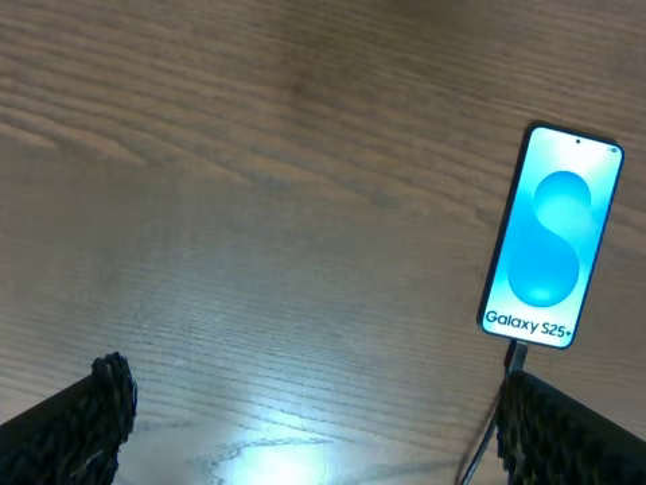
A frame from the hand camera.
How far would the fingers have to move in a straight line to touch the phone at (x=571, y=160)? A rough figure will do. 304 millimeters
